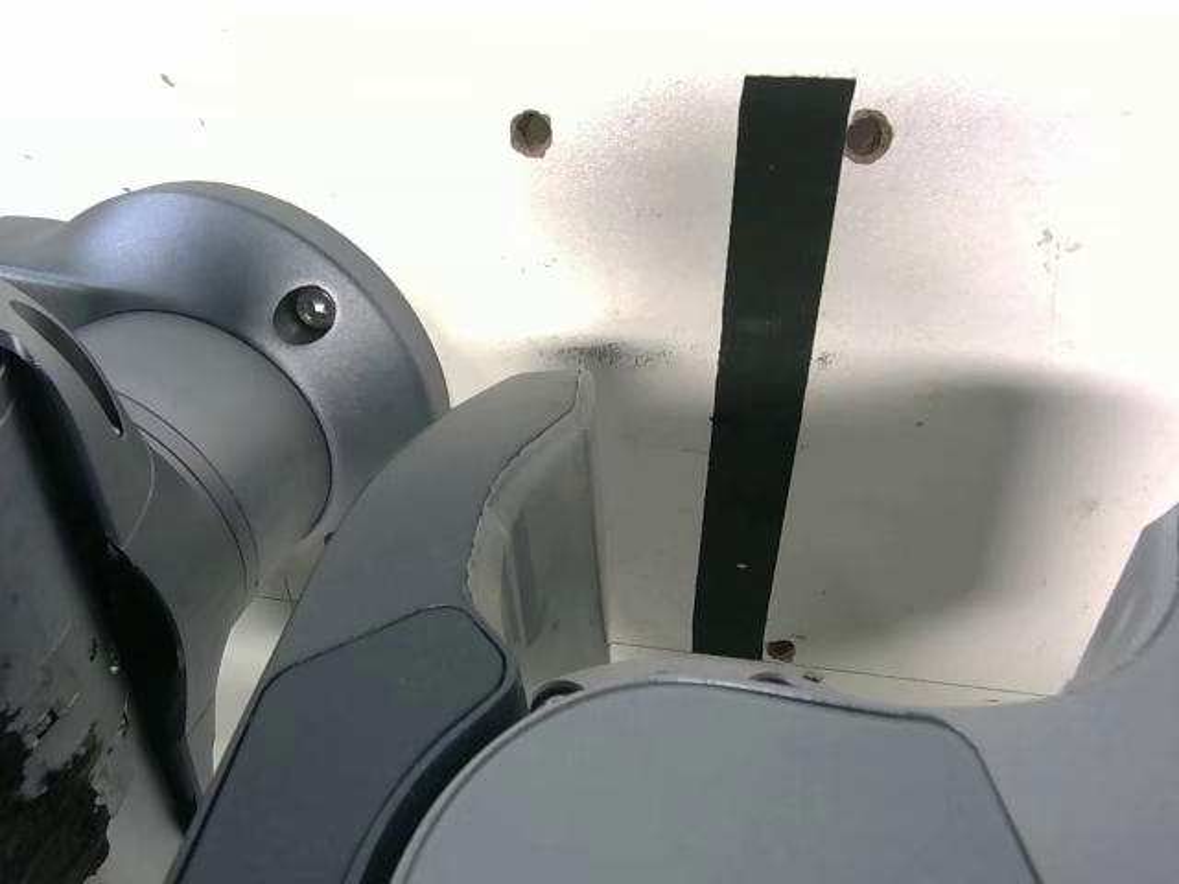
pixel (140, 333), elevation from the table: 3.0cm
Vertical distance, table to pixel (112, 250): 1.7cm
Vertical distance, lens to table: 15.1cm
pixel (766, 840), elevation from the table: 12.1cm
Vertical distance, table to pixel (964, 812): 11.8cm
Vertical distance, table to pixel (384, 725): 11.2cm
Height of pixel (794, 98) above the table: 0.0cm
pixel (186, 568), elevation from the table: 7.0cm
